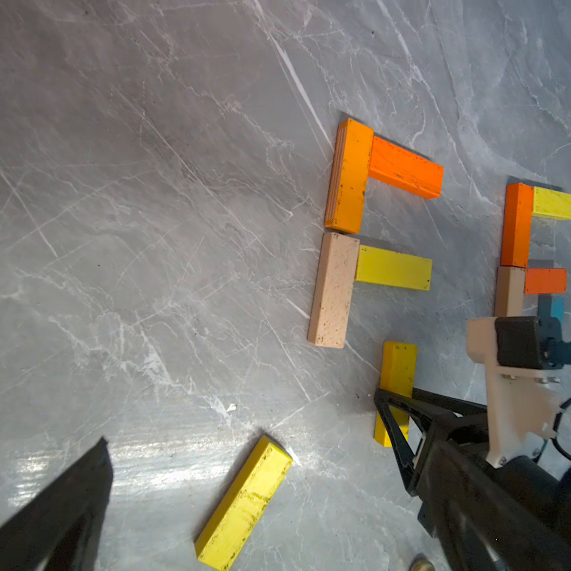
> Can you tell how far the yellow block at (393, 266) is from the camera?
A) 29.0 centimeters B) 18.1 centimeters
A
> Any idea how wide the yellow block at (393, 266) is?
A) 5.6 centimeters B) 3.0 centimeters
B
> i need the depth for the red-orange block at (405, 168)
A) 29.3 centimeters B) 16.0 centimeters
A
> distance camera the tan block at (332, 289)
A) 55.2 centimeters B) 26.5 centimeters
B
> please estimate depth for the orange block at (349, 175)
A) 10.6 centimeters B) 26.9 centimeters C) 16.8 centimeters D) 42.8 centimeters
B
